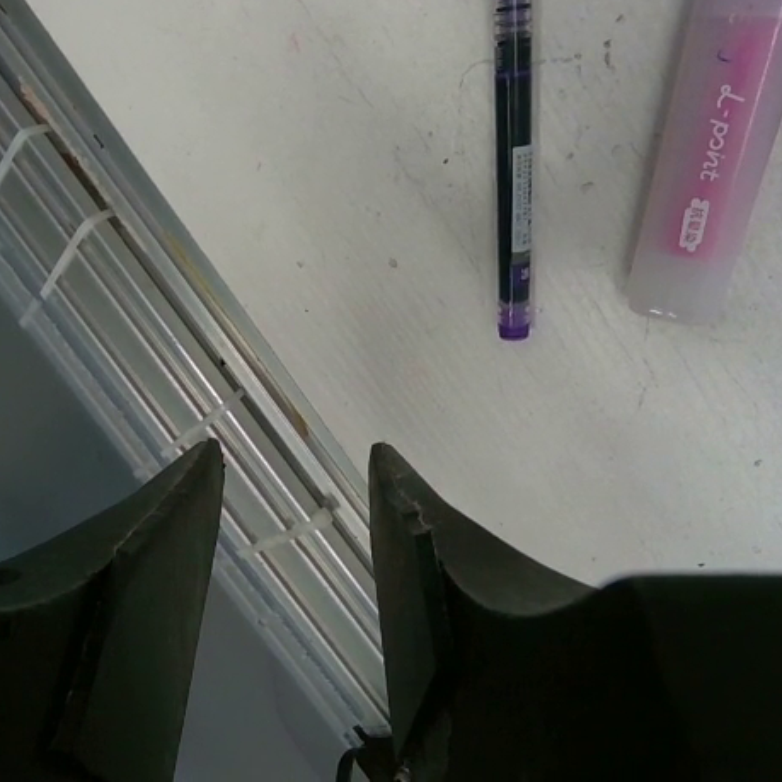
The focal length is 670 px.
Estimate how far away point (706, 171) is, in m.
0.16
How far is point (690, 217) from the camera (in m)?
0.16
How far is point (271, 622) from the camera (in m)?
0.36
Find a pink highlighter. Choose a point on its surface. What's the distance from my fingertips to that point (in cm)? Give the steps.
Where the fingertips would meet: pixel (294, 457), depth: about 14.9 cm
Pink highlighter: pixel (755, 11), depth: about 14.0 cm
Ahead = object depth - fingertip depth = 14.0 - 14.9 = -0.9 cm
Right of the fingertips: about 9.8 cm
Down from the fingertips: about -9.5 cm
Distance = sqrt(ahead^2 + right^2 + down^2) = sqrt((-0.9)^2 + 9.8^2 + (-9.5)^2) = 13.7 cm
